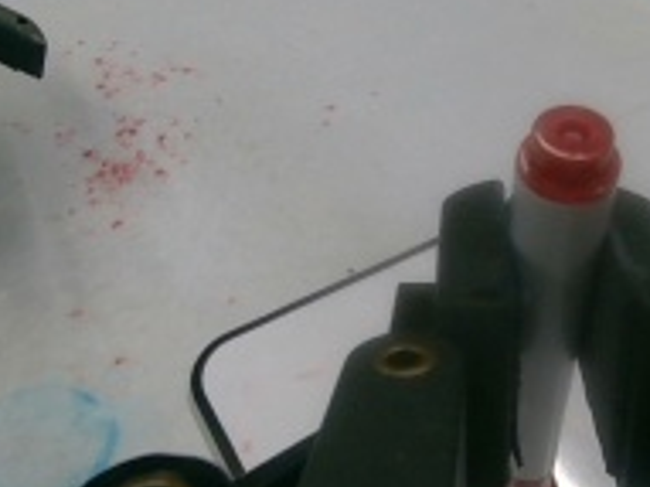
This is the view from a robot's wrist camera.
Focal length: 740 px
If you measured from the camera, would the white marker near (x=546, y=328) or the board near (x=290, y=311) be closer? The white marker is closer.
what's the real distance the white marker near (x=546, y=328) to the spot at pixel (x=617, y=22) Straight line: 35.8 centimeters.
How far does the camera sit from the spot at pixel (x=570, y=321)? About 9.2 centimeters.
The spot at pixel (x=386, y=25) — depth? Somewhere near 40.8 centimeters.
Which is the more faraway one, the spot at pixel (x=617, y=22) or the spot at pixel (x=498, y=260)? The spot at pixel (x=617, y=22) lies farther out.
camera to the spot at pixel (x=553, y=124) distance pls 8.2 centimeters, roughly.
